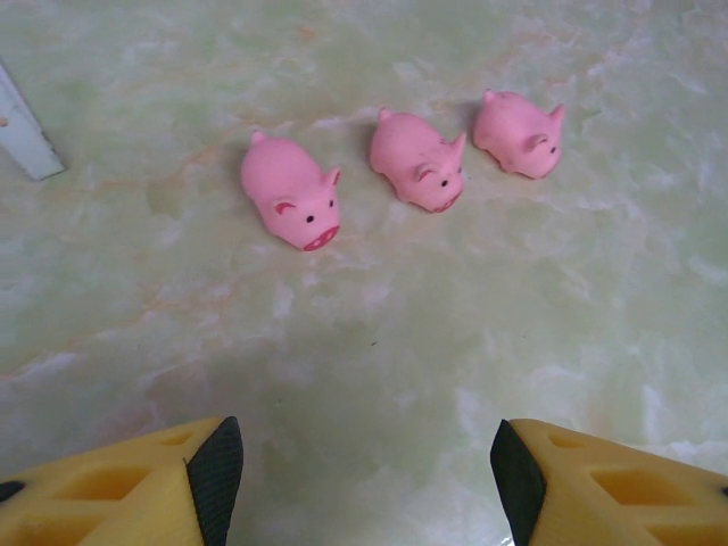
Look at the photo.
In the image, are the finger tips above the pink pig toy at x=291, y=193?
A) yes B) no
B)
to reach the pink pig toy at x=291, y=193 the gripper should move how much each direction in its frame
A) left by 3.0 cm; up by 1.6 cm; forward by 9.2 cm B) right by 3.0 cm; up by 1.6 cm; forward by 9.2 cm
A)
